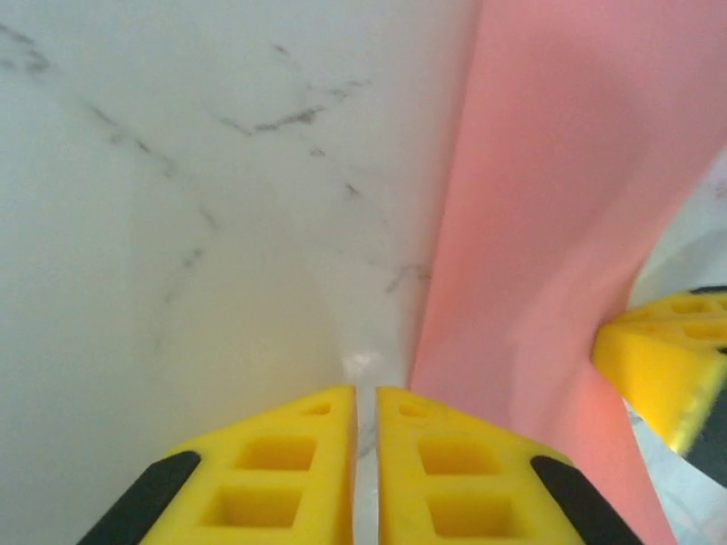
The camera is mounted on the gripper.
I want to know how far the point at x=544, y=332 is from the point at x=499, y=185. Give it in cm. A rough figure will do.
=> 5 centimetres
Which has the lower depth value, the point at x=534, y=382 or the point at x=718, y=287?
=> the point at x=534, y=382
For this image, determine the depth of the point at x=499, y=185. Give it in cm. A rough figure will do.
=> 10 centimetres
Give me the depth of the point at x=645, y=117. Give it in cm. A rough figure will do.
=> 13 centimetres
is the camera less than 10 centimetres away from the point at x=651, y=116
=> no
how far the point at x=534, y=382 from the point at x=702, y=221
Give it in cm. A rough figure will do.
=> 10 centimetres
